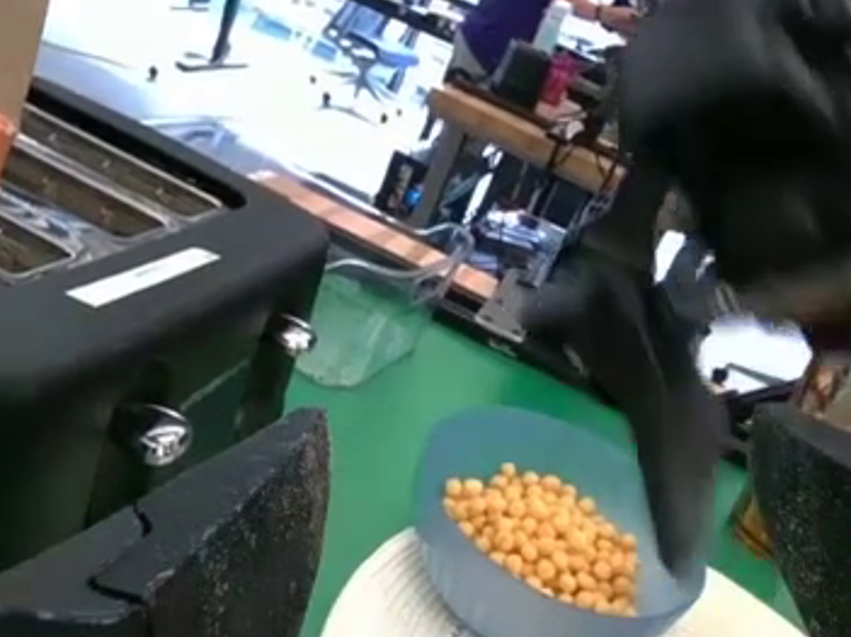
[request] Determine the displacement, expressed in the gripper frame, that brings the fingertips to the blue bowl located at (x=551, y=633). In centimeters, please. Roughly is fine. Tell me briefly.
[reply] Shift 3 cm to the right, 23 cm down and 21 cm forward.
